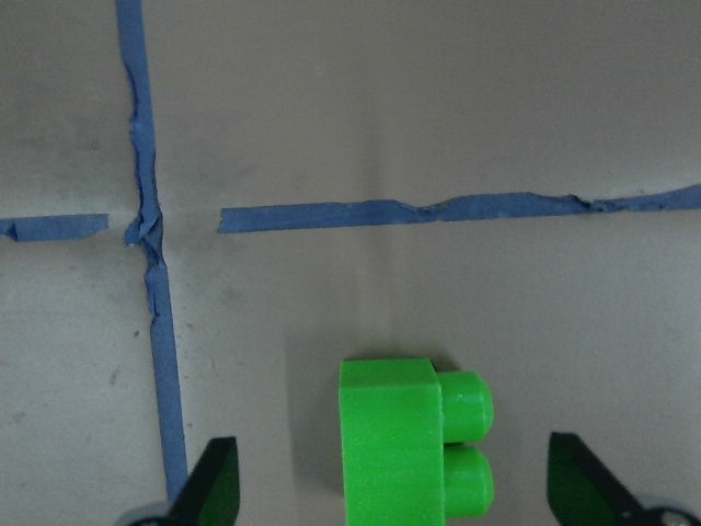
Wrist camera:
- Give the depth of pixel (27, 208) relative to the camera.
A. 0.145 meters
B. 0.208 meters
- B
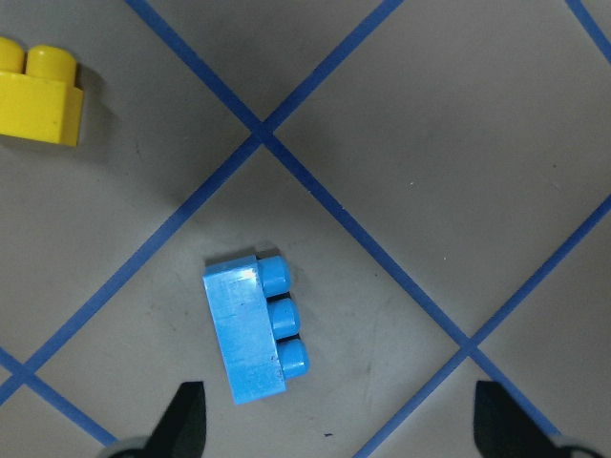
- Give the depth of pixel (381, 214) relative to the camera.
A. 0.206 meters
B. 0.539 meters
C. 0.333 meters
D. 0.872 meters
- C
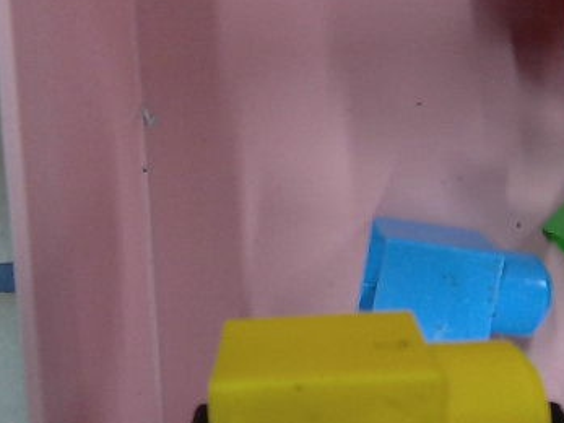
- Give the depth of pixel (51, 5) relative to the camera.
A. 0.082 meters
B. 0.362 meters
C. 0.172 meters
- C
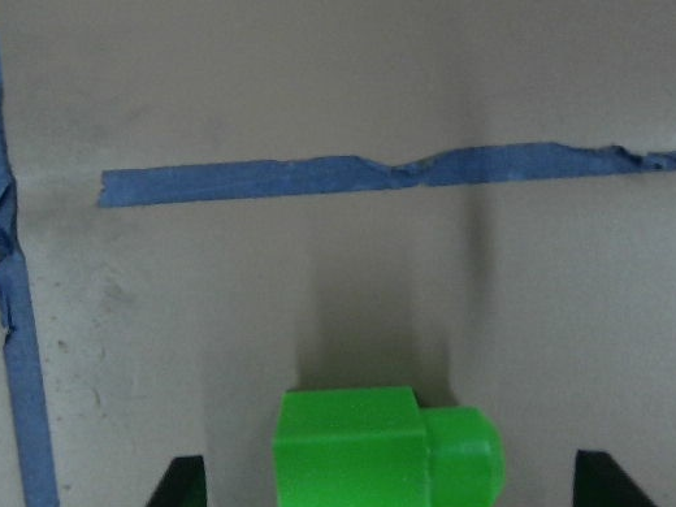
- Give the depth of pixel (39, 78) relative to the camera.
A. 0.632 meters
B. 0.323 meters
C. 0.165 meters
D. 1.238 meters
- C
